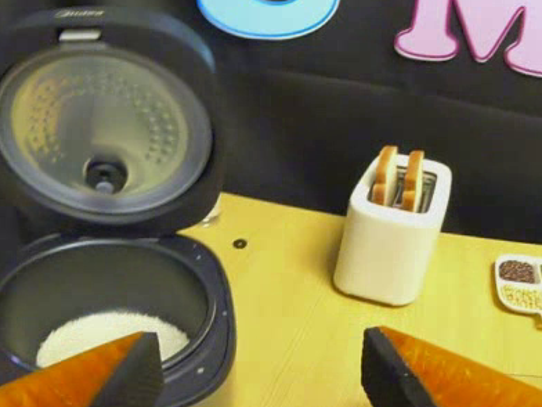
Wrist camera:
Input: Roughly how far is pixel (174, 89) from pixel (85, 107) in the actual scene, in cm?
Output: 8.8 cm
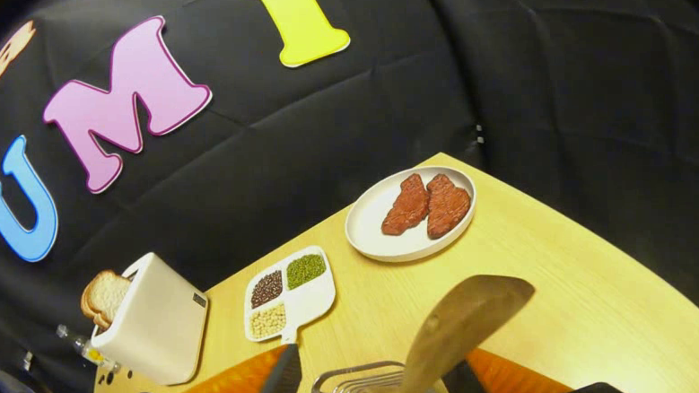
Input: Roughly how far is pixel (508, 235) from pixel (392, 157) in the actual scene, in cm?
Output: 42.5 cm
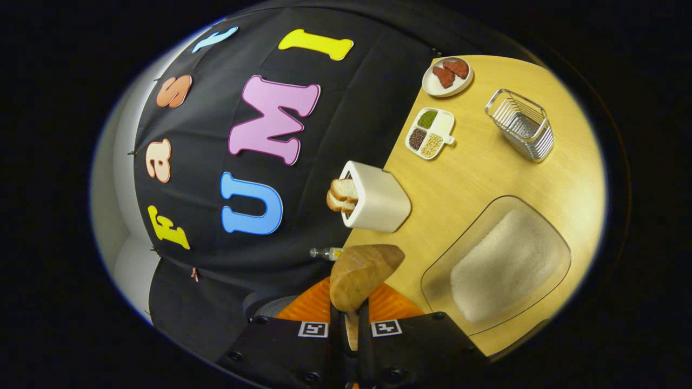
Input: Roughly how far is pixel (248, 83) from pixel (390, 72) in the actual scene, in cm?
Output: 56.1 cm
